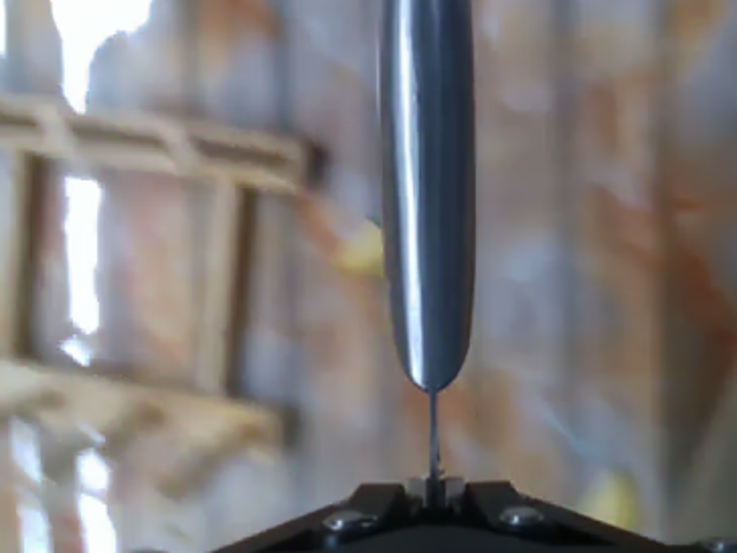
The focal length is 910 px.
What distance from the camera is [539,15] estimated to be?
1.202ft

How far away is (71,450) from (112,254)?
90 mm

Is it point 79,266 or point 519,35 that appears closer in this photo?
point 519,35

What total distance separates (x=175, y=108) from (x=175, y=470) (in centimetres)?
15.9

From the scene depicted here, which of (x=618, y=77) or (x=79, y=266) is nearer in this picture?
(x=618, y=77)

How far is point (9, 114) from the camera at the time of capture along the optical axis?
1.375 feet

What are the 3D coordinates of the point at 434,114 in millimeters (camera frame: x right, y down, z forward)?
(11, -27, 149)

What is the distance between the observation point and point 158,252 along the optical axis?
1.344 ft

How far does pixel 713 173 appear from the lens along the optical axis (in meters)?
0.357

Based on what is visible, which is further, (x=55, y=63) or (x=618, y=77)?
(x=55, y=63)

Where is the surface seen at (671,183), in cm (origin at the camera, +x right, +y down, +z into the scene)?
(12.3, -3.8, 36.1)

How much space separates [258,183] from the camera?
39.7 cm

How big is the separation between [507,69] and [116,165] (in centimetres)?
17.5

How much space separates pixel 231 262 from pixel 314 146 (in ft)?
0.202

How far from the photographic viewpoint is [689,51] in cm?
35.5

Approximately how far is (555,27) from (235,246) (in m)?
0.164

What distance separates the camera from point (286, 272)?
0.398m

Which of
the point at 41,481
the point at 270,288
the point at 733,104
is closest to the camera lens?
the point at 733,104

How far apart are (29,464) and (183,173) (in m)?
0.150

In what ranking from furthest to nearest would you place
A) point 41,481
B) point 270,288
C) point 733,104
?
point 41,481 > point 270,288 > point 733,104

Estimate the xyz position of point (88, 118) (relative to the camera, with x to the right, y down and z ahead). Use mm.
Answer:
(-122, -69, 411)

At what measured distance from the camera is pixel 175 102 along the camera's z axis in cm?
40.2

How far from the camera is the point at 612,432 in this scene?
14.72 inches
